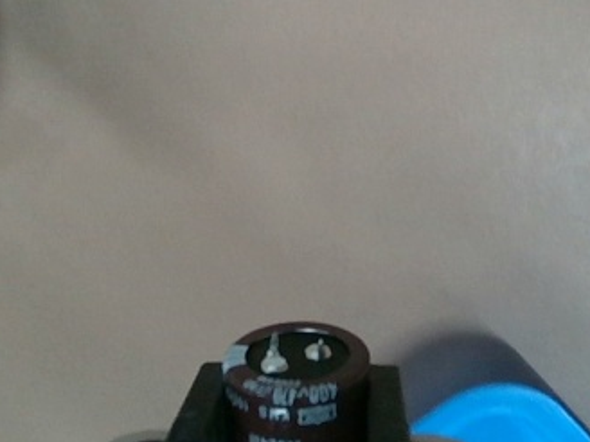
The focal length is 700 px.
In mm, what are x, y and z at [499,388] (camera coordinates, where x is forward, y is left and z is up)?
(300, -88, -72)

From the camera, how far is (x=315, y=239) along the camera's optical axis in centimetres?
30.9

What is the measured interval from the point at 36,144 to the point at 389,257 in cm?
15.8

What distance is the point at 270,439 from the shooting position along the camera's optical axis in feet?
0.456

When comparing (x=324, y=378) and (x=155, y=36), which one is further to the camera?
(x=155, y=36)

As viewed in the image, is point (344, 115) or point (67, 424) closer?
point (344, 115)

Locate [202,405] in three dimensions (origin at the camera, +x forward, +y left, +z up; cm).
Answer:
(14.6, 1.8, -3.7)

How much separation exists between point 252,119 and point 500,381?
172mm

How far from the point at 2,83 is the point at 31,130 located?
22 millimetres

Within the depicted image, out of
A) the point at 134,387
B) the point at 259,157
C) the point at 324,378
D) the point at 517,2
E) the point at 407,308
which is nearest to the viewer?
the point at 324,378

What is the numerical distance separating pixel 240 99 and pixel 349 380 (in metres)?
0.169

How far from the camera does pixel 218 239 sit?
310 mm

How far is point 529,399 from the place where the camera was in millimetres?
301

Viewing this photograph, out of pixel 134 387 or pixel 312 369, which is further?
pixel 134 387

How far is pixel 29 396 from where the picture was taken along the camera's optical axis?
1.133 ft

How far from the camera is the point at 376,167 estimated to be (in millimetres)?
295

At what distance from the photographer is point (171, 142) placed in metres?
0.294

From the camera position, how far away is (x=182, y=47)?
0.278 m

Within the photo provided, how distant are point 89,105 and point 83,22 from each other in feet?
0.110

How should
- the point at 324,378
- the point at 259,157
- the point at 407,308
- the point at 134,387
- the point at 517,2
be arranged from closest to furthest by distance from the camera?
the point at 324,378 < the point at 517,2 < the point at 259,157 < the point at 407,308 < the point at 134,387

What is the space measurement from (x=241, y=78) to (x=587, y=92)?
5.62 inches

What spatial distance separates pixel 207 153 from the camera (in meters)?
0.295

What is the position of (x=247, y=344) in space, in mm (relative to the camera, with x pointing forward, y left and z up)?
(154, 10, -26)
